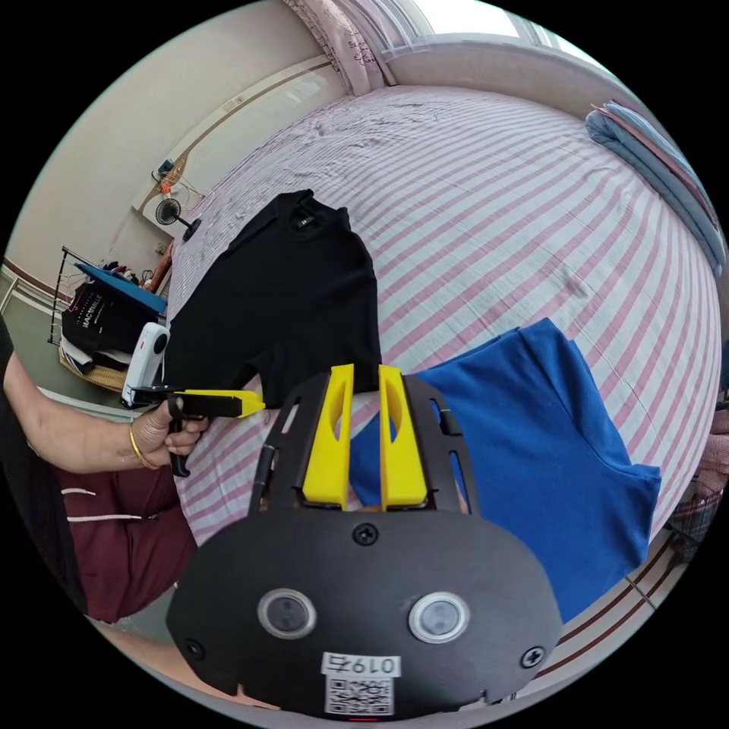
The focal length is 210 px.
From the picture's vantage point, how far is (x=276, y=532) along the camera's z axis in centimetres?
4.3

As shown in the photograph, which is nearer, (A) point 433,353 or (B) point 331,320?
(A) point 433,353

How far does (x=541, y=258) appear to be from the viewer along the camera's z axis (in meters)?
0.236

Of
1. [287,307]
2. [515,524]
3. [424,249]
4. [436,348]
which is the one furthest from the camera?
[287,307]

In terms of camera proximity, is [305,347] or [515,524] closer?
[515,524]

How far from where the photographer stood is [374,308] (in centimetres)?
31.9

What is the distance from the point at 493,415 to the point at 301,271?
427 mm

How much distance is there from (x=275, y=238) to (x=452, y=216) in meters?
0.462

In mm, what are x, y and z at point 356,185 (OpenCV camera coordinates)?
(-29, -483, 434)

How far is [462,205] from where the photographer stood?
31.1 centimetres

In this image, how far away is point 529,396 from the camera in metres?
0.185

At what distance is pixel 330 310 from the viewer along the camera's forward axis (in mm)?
351

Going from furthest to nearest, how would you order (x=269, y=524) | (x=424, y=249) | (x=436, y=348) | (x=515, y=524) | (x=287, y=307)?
(x=287, y=307) → (x=424, y=249) → (x=436, y=348) → (x=515, y=524) → (x=269, y=524)

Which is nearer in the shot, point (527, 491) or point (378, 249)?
point (527, 491)

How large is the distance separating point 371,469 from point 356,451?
2.9 centimetres

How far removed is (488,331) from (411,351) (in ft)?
0.356

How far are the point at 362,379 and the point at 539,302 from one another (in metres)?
0.276

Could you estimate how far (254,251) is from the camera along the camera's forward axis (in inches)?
20.56

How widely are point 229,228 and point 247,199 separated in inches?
8.58

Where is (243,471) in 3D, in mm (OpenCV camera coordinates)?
(-237, 192, 338)

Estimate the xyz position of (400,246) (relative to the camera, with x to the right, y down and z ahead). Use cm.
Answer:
(5.8, -21.9, 33.8)

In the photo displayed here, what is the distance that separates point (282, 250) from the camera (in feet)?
1.513

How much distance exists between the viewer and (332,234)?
0.400 m
